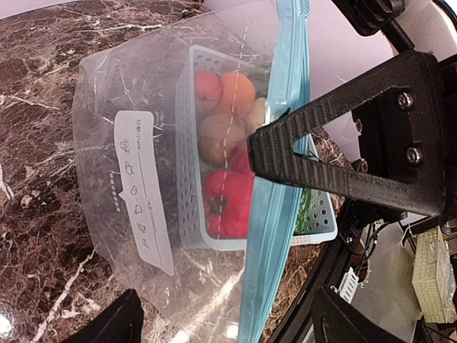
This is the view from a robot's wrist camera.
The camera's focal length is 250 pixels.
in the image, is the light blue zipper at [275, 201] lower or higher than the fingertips higher
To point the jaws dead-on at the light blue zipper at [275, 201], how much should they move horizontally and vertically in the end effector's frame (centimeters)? 1.8 right, then 3.9 up
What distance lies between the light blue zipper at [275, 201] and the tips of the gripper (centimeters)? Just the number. 4.6
